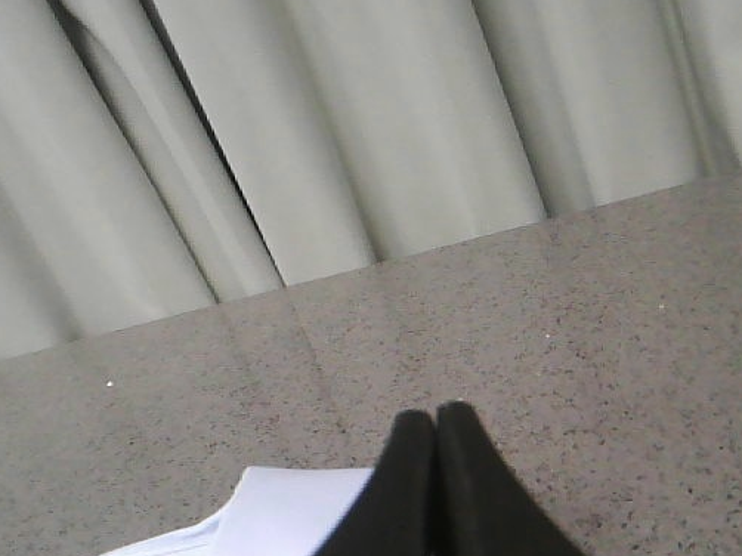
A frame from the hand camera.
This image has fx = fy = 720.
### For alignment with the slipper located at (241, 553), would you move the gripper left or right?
left

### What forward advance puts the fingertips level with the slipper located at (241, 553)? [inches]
5.0

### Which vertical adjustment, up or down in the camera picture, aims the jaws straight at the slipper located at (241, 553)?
down

